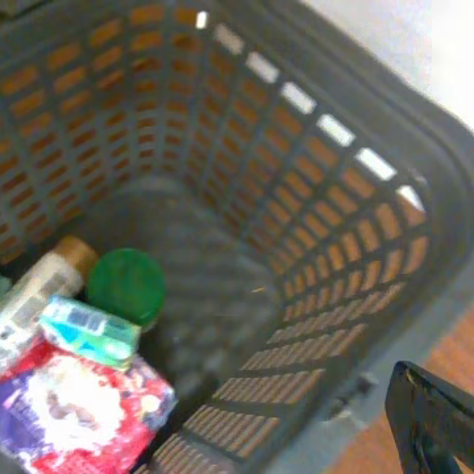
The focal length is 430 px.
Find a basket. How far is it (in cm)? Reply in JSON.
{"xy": [183, 129], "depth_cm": 42.5}
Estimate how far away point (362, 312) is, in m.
0.265
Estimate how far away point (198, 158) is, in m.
0.441
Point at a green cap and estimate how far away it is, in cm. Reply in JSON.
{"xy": [124, 289], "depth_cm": 36.8}
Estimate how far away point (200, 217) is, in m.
0.487
